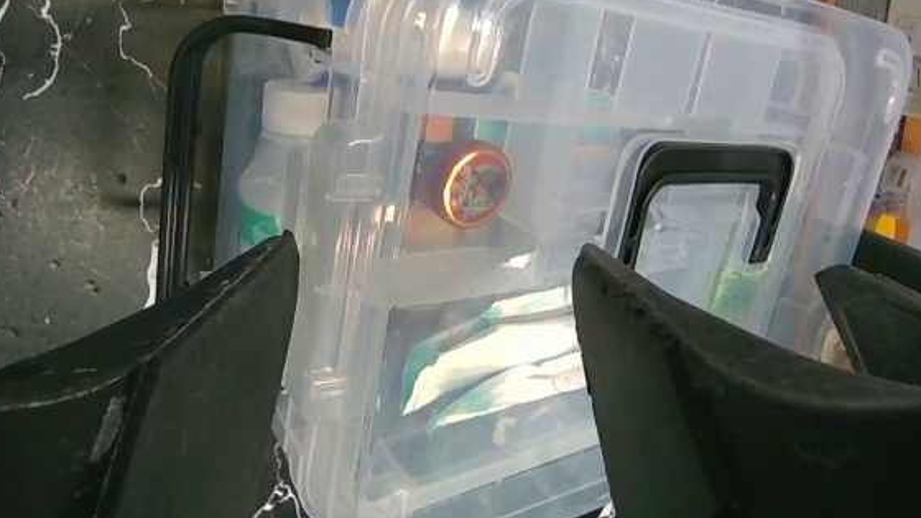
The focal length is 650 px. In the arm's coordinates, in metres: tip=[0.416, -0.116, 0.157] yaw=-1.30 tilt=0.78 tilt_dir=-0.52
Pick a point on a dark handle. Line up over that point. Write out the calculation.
Dark handle: at (186, 63)
Going straight down, the gripper lands at: (411, 238)
Offset right in the image ≈ -0.033 m
Offset up in the image ≈ 0.037 m
Image right, in the arm's axes = (cos(yaw), sin(yaw)) = (cos(-1.30), sin(-1.30)) = (0.267, -0.964)
Image up, in the arm's axes = (-sin(yaw), cos(yaw)) = (0.964, 0.267)
Move = offset right · image right + offset up · image up = -0.033 · (0.267, -0.964) + 0.037 · (0.964, 0.267) = (0.027, 0.042) m
Target = tip + move = (0.416, -0.116) + (0.027, 0.042) = (0.443, -0.074) m
Distance to move = √(0.027² + 0.042²) = 0.050 m
Lined up already (within 0.02 m)? 0.050 ≥ 0.02, so no
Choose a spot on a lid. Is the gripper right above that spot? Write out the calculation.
Lid: at (293, 107)
Going straight down, the gripper lands at: (411, 238)
Offset right in the image ≈ 0.010 m, ignoring height (the point only appears left of the landing spot because of the viewpoint)
Offset up in the image ≈ 0.011 m
Image right, in the arm's axes = (cos(yaw), sin(yaw)) = (cos(-1.30), sin(-1.30)) = (0.267, -0.964)
Image up, in the arm's axes = (-sin(yaw), cos(yaw)) = (0.964, 0.267)
Move = offset right · image right + offset up · image up = 0.010 · (0.267, -0.964) + 0.011 · (0.964, 0.267) = (0.013, -0.007) m
Target = tip + move = (0.416, -0.116) + (0.013, -0.007) = (0.429, -0.123) m
Distance to move = √(0.013² + (-0.007)²) = 0.015 m
Lined up (within 0.02 m)? 0.015 < 0.02, so yes
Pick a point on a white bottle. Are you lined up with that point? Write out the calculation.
White bottle: at (272, 189)
Going straight down, the gripper lands at: (411, 238)
Offset right in the image ≈ 0.000 m
Offset up in the image ≈ -0.019 m, ignoring height (the point only appears above the landing spot because of the viewpoint)
Image right, in the arm's axes = (cos(yaw), sin(yaw)) = (cos(-1.30), sin(-1.30)) = (0.267, -0.964)
Image up, in the arm's axes = (-sin(yaw), cos(yaw)) = (0.964, 0.267)
Move = offset right · image right + offset up · image up = 0.000 · (0.267, -0.964) + (-0.019) · (0.964, 0.267) = (-0.018, -0.005) m
Target = tip + move = (0.416, -0.116) + (-0.018, -0.005) = (0.398, -0.121) m
Distance to move = √((-0.018)² + (-0.005)²) = 0.019 m
Lined up (within 0.02 m)? 0.019 < 0.02, so yes
